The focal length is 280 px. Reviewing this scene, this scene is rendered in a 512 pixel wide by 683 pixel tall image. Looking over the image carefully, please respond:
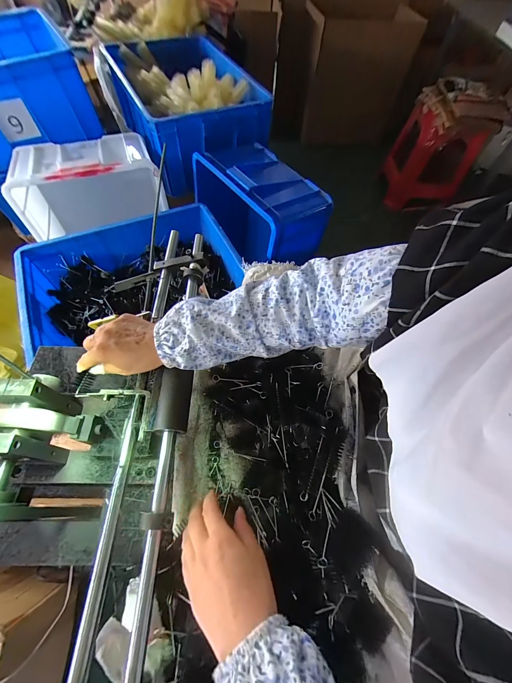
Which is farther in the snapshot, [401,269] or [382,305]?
[382,305]

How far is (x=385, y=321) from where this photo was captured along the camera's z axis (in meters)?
0.268

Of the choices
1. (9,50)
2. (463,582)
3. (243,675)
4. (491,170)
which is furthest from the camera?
(491,170)

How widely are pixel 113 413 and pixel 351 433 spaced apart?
13.49 inches

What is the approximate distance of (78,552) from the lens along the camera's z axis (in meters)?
0.374

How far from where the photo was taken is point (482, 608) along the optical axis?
0.144 metres

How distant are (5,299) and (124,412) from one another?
0.960m

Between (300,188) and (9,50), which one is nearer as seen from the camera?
(300,188)

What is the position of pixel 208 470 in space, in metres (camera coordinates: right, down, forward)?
(-0.072, 0.196, 0.424)

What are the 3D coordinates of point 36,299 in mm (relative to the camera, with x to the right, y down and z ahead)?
(-555, -105, 708)

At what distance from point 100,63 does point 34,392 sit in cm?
135.0

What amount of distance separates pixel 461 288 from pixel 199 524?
30.6cm

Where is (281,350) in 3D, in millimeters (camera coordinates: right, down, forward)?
(34, 12, 372)

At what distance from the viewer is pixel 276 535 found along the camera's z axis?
1.154 ft

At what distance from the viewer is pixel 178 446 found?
420 mm

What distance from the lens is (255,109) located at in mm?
841

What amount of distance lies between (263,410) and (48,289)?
742 mm

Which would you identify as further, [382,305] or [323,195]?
[323,195]

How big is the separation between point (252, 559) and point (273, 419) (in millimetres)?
178

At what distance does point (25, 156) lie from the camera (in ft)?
2.644

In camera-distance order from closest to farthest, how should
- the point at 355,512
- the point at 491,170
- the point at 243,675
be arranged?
1. the point at 243,675
2. the point at 355,512
3. the point at 491,170

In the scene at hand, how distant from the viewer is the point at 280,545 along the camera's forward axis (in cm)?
34.4

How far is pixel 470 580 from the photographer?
152 mm
